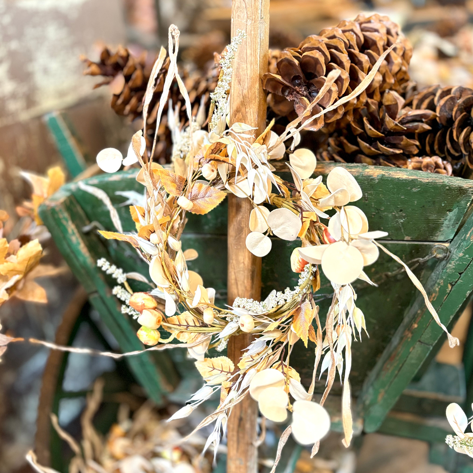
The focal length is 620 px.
[request] Edge to edge, how wide is the candle ring wreath at (x=288, y=220)? (in centimetres) Digits only.
[reply] 28.2
[request] the large pine cone at (x=344, y=57), width
(in centimetres) Digits only.
[reply] 7.1
[request] Tell me the width of the dried seed pod at (x=142, y=301) in the real world. (in centimetres) Digits only.
[reply] 1.6
[request] What's the white lunaria pod at (x=342, y=263)'s width? (in centimetres) Digits only.
[reply] 3.1
[request] As seen in the photo, which lies farther from the camera: the dried seed pod at (x=142, y=301) or the wooden slat at (x=100, y=292)?
[reply] wooden slat
[request] What's the as-the-crow-flies distance from the wooden slat at (x=100, y=292) to the white lunaria pod at (x=342, y=263)? (in centimetres) Digits only.
[reply] 30.2
